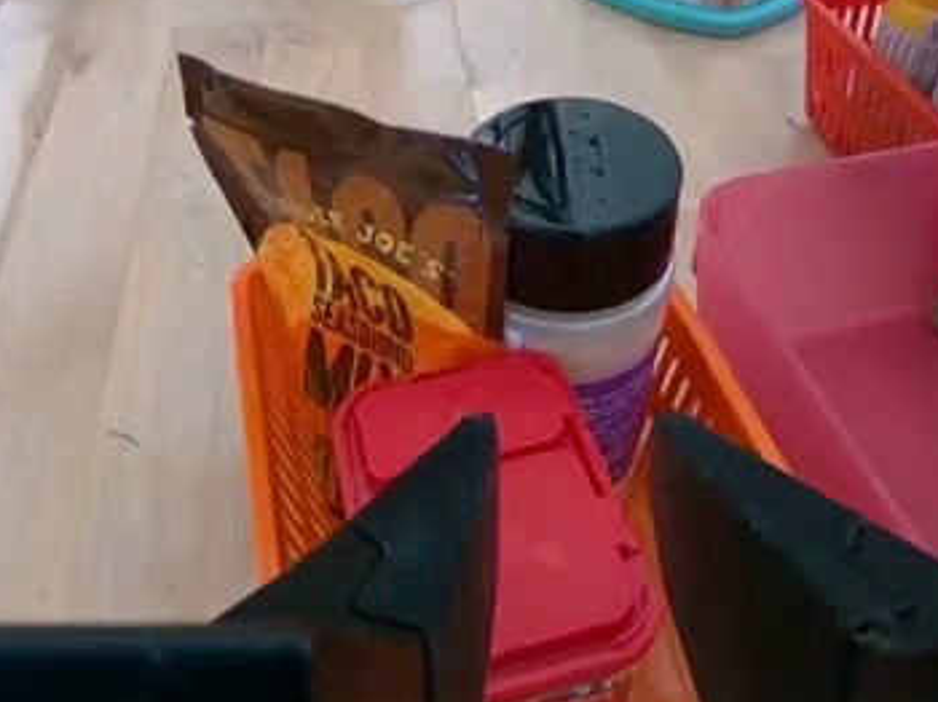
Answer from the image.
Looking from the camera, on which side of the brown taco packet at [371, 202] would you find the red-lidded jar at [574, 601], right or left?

right

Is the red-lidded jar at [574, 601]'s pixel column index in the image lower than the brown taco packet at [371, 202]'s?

no

